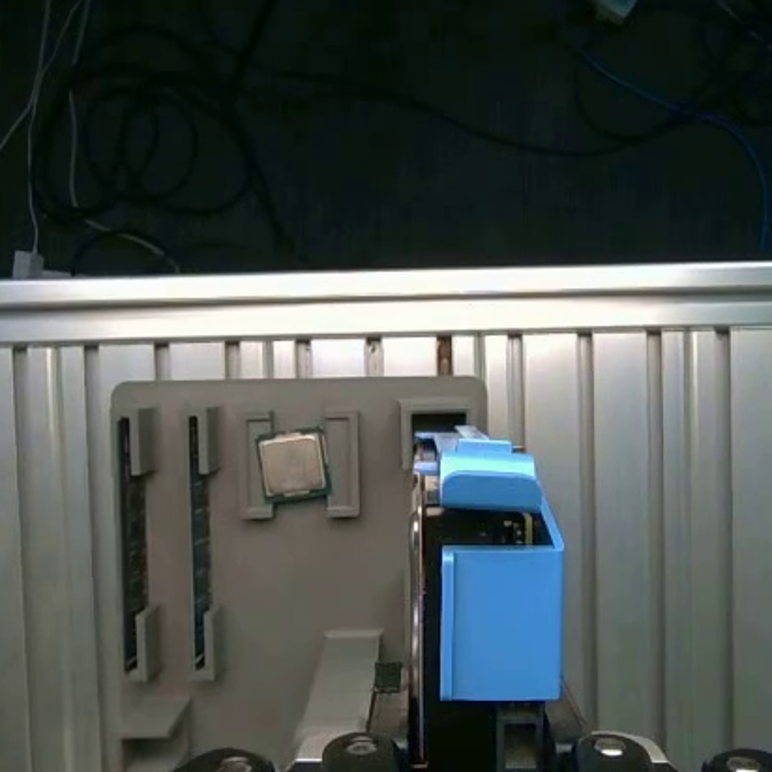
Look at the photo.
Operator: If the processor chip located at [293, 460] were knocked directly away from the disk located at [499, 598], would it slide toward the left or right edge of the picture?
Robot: left
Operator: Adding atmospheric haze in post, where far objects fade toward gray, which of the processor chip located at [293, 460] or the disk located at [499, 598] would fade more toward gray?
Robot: the processor chip
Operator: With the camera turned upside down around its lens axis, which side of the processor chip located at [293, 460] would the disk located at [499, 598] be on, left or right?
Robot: left
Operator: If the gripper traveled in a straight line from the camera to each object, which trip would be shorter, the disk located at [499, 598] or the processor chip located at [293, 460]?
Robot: the disk
